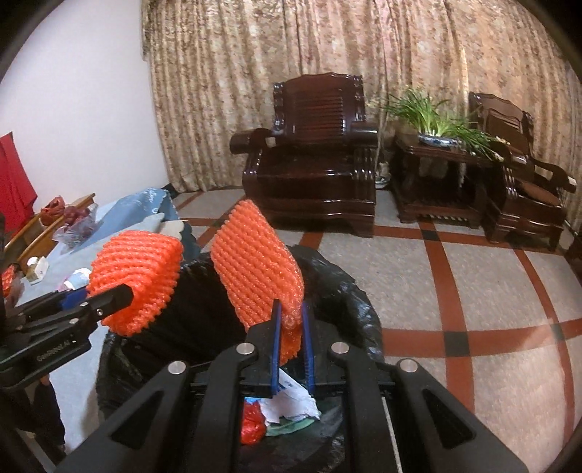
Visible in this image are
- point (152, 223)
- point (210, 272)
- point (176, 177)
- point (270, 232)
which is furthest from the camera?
point (176, 177)

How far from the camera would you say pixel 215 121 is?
1.89 metres

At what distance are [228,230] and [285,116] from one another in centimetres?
167.0

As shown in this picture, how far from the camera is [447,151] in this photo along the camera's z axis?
96.0 centimetres

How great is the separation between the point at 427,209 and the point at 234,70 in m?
2.02

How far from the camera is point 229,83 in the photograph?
1.64 meters

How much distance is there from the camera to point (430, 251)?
104.0cm

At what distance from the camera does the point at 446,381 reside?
49.7cm

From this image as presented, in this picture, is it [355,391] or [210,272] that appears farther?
[210,272]

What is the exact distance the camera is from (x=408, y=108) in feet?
3.55

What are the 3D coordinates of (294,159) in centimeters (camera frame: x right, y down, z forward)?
(2.3, -61.6, 148.7)

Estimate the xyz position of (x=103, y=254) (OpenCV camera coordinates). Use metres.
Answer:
(-0.175, 0.007, 0.154)

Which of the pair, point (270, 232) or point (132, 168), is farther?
point (132, 168)

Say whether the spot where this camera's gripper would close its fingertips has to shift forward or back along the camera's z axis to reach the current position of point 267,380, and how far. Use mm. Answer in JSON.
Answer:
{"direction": "back", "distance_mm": 65}

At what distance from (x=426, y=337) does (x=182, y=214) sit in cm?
206.8

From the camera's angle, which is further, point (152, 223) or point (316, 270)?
point (152, 223)

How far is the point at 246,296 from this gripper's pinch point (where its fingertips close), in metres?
0.04

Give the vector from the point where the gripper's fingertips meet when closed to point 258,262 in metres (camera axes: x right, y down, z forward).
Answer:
(-0.024, -0.026, 0.025)

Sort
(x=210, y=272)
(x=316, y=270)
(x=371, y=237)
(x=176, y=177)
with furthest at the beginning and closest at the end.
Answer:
(x=176, y=177) → (x=371, y=237) → (x=210, y=272) → (x=316, y=270)

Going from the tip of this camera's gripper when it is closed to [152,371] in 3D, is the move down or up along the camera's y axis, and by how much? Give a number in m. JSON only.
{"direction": "down", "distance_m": 0.144}

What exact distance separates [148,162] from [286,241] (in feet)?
6.59

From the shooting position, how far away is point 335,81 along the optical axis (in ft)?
4.32

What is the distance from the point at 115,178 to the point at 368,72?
98.30 inches

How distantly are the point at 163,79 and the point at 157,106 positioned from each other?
355 millimetres

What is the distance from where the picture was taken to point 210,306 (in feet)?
1.14

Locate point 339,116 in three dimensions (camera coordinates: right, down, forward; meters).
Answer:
(0.354, -0.972, 1.422)

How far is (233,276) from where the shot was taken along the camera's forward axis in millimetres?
170
